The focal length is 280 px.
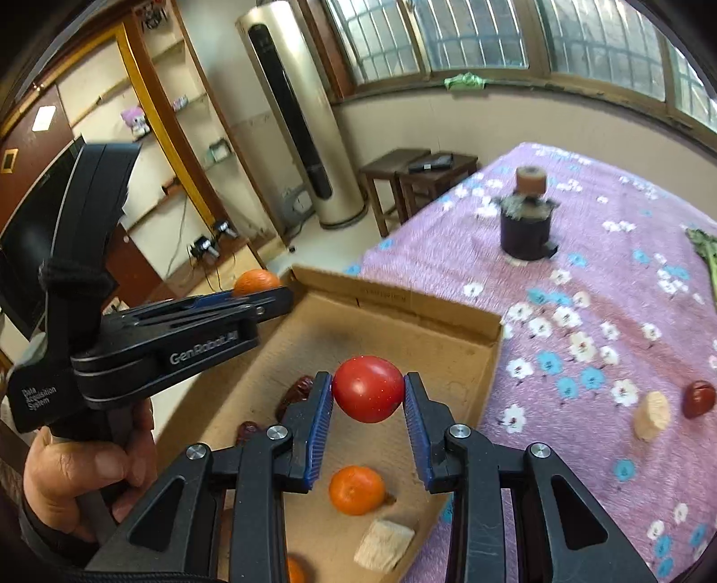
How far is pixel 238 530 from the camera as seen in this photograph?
0.040 meters

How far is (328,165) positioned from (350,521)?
1.844 meters

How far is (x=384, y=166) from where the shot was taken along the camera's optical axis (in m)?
1.325

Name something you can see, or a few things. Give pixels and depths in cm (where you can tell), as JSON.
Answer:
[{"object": "dark pot", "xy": [526, 224], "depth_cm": 22.7}, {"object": "red tomato", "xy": [369, 388], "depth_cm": 10.8}, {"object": "purple flowered cloth", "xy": [596, 277], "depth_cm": 20.9}, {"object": "tray", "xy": [394, 298], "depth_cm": 22.7}, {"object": "pale chunk", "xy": [651, 415]}, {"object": "red date", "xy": [697, 398]}]

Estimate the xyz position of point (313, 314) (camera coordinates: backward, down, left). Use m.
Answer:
(-0.267, 0.006, 0.052)

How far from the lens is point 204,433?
0.668 ft

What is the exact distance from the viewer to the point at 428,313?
215 millimetres

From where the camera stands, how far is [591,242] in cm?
24.0

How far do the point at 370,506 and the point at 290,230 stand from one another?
7.191 ft

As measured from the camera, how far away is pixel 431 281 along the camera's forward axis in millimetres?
266

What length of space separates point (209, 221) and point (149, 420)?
6.193 ft

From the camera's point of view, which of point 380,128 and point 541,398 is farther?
point 380,128

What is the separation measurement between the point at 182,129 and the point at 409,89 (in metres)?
1.399

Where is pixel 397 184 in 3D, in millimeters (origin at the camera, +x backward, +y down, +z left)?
(-1276, -618, -158)

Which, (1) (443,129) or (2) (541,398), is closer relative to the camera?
(2) (541,398)

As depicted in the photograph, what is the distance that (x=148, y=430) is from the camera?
9.5 centimetres

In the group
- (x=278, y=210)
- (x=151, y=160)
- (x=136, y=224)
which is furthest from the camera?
(x=278, y=210)

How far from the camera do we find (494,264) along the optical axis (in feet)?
0.858
